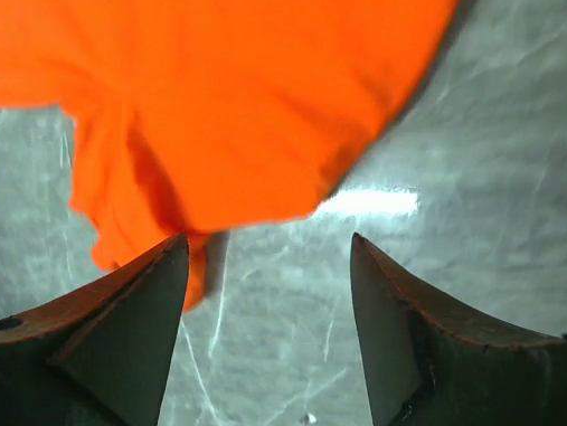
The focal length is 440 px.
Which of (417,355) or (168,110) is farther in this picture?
(168,110)

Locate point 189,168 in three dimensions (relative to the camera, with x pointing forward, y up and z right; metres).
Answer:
(0.255, 0.026, -0.055)

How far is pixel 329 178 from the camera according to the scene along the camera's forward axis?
0.208m

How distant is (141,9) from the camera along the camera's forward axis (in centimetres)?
24.7

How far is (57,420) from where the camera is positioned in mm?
68

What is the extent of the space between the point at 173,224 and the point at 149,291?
15.6cm

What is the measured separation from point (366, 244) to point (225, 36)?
0.492ft

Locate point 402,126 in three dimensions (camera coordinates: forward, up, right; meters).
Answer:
(0.203, 0.040, 0.055)

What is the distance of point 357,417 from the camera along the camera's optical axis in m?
0.272

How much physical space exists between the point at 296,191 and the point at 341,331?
9.2 cm

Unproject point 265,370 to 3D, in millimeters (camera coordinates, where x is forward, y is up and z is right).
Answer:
(298, -105, -12)

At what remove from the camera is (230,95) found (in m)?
0.232

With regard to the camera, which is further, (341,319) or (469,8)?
(341,319)

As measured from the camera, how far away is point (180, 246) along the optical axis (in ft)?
0.459

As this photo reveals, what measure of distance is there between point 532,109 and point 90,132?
260mm

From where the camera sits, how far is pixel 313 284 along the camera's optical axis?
0.256m

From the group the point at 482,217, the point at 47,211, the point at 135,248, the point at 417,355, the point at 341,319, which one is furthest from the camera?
the point at 47,211

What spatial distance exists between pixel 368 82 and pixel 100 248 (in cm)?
21.7

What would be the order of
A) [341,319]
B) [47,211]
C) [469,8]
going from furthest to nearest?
[47,211] > [341,319] > [469,8]

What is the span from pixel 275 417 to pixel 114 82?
247 millimetres

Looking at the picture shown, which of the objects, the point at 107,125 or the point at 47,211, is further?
the point at 47,211

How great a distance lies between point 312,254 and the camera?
0.817 feet

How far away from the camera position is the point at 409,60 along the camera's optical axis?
7.23 inches
